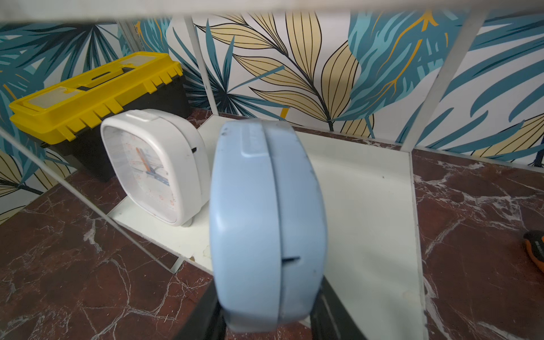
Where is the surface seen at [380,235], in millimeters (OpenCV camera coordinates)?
(99, 55, 167)

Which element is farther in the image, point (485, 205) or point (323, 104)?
point (323, 104)

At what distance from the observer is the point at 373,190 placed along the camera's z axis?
198mm

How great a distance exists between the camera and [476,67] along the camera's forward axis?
0.366m

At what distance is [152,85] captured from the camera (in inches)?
19.65

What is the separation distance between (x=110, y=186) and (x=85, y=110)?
0.168 meters

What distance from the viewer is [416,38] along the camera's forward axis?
37.6 centimetres

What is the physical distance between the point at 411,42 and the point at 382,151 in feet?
0.979

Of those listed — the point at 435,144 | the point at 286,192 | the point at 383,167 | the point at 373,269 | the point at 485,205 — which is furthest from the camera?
the point at 435,144

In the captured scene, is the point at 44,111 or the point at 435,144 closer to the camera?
the point at 44,111

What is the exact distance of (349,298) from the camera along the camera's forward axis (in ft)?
0.452

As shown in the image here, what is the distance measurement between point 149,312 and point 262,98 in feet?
1.750

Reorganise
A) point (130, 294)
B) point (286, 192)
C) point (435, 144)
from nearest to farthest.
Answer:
point (286, 192) → point (130, 294) → point (435, 144)

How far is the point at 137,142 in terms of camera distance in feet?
0.535

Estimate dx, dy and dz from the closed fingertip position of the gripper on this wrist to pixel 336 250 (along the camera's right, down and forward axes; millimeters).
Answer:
(58, 14, 66)

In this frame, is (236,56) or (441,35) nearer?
(441,35)

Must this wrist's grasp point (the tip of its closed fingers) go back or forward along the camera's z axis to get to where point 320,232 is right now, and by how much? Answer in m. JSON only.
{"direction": "back", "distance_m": 0.032}

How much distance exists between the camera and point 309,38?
44.8 cm

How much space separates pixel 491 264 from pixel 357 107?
0.367 m

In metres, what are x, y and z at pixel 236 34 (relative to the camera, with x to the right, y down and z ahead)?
(-0.083, -0.329, 0.509)

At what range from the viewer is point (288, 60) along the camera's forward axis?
1.630ft

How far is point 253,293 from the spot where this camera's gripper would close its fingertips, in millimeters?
36

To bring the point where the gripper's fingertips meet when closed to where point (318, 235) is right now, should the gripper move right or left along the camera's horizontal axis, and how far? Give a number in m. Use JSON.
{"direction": "right", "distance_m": 0.016}

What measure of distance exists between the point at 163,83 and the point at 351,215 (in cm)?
56.4

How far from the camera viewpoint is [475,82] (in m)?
0.380

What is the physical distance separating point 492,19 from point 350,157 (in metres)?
0.371

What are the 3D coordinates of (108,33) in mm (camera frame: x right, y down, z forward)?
(-486, -383, 583)
